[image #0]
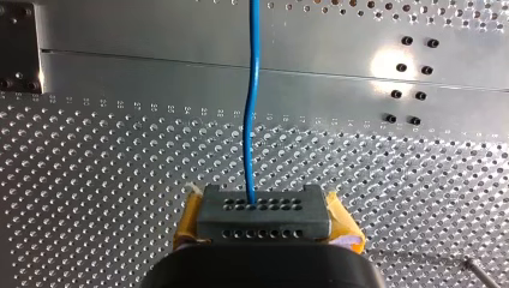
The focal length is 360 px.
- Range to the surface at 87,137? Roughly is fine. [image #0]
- The estimated depth of the surface at 87,137 from the camera is 45 centimetres.
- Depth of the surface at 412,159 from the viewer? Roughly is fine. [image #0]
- In camera coordinates, the surface at 412,159 has a depth of 46 centimetres.
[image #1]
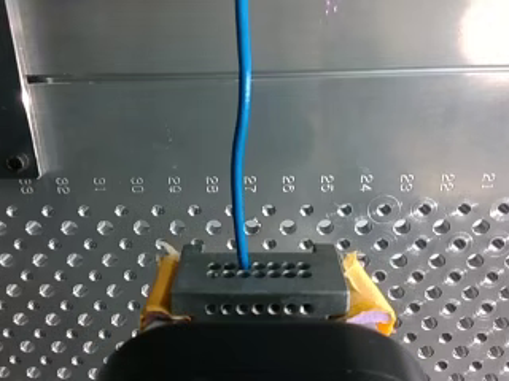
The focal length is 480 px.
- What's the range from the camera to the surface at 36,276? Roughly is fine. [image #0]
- Along the camera's viewing axis, the surface at 36,276 is 51 centimetres out.
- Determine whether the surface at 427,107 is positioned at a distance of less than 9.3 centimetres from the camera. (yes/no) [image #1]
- No.
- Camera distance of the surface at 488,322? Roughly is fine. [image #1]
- The surface at 488,322 has a depth from the camera of 27 centimetres.
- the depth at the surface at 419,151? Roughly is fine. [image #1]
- Along the camera's viewing axis, the surface at 419,151 is 24 centimetres out.
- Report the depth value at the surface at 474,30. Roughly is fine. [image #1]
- Looking through the camera, the surface at 474,30 is about 22 centimetres away.
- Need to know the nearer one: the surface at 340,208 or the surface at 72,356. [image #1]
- Comparing the surface at 340,208 and the surface at 72,356, the smaller distance from the camera belongs to the surface at 340,208.
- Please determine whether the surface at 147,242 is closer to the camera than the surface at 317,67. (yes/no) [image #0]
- No.
